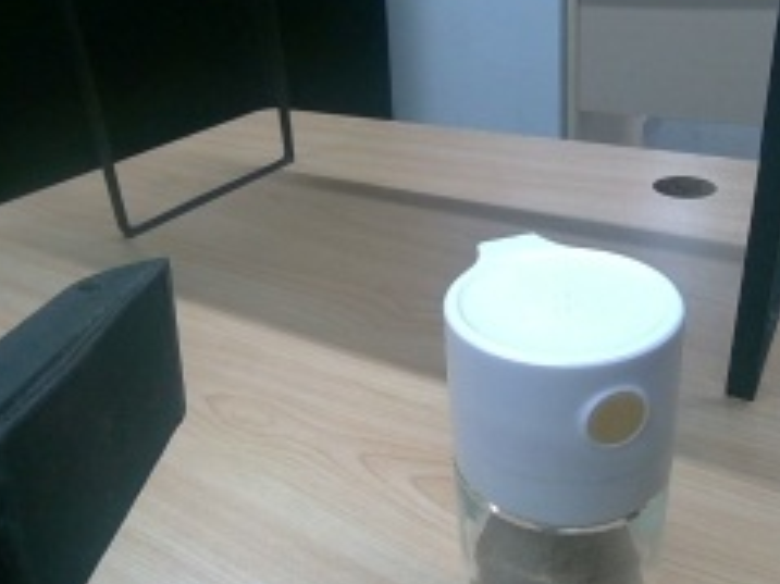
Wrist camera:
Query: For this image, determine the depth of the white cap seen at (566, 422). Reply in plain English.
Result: 19.4 cm from the camera.
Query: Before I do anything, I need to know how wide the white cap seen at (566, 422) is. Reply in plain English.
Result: 6.5 cm or so.
